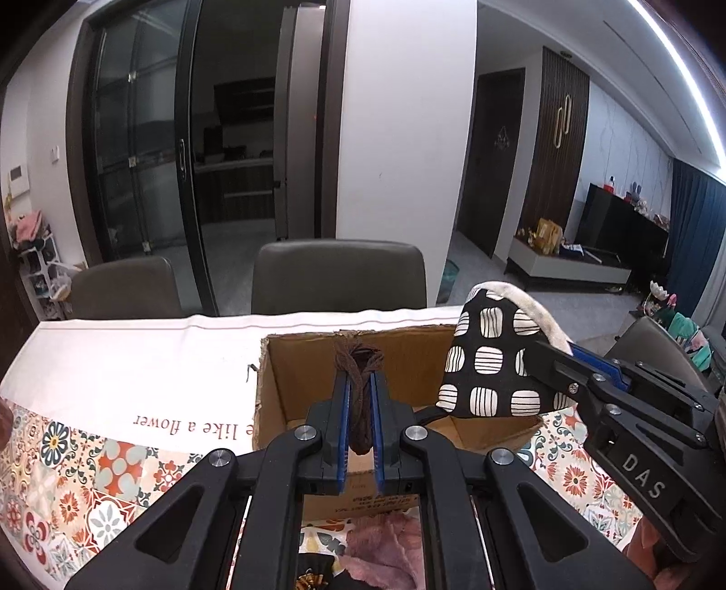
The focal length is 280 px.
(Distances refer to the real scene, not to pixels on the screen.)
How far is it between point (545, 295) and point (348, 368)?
8.731 ft

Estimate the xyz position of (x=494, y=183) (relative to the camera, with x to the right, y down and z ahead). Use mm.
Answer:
(1415, -1312, 2471)

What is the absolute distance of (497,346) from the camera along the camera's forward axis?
147 mm

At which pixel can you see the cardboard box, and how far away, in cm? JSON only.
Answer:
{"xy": [282, 386], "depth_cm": 29.5}

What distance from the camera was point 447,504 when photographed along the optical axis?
0.051 metres

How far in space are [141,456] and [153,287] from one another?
372mm

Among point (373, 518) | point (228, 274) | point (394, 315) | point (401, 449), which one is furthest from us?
point (228, 274)

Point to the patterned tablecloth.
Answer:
[91, 463]

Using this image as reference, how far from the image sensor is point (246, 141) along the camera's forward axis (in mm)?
2693

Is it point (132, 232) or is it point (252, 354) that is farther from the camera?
point (132, 232)

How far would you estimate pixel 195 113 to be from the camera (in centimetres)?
225.4

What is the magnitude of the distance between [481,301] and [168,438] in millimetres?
404

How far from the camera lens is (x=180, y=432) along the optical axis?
0.297m

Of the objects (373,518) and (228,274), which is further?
(228,274)

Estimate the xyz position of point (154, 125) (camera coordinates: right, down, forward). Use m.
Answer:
(-1.010, -0.901, 0.857)

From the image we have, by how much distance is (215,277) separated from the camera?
2010mm

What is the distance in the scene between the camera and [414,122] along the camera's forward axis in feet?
3.258

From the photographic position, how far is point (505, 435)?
233 millimetres

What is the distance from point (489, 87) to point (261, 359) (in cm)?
348.8
